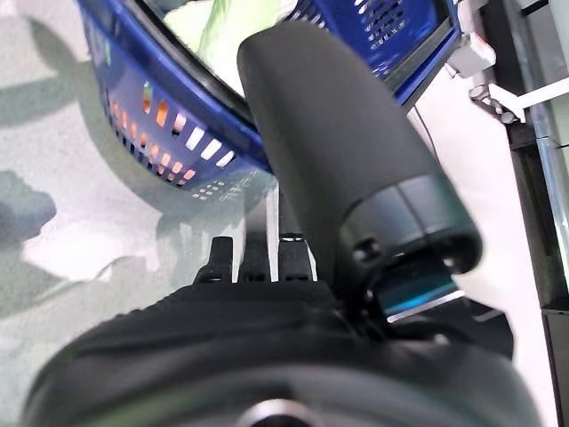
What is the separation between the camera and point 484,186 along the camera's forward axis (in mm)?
1044

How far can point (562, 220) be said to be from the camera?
4.244 ft

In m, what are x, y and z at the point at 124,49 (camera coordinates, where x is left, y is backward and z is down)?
(0.089, -0.154, -0.091)

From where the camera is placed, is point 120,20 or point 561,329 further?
point 561,329

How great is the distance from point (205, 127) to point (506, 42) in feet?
6.487

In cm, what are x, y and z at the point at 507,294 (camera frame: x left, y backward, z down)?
(-88.4, -104.4, 33.7)

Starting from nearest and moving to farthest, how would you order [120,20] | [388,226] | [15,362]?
[388,226] < [120,20] < [15,362]

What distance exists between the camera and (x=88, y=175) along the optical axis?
15.46 inches

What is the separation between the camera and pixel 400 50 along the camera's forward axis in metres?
0.405

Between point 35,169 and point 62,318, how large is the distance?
20.4 cm

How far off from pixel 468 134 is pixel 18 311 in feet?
4.351

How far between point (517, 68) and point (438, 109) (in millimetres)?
919

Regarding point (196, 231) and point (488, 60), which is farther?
point (488, 60)

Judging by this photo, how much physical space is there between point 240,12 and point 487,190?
1.129m

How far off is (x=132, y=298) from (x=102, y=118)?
276mm

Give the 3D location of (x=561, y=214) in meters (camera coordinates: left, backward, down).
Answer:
(-1.371, -1.295, 0.035)

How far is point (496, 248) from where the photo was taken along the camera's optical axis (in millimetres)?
1040

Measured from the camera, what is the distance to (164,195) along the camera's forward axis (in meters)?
0.446

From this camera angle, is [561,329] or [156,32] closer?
[156,32]

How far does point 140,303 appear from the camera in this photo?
0.406 meters

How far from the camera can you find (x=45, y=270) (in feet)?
1.162

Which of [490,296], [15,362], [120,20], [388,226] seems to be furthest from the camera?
[490,296]

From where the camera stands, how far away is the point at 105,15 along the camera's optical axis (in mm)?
143
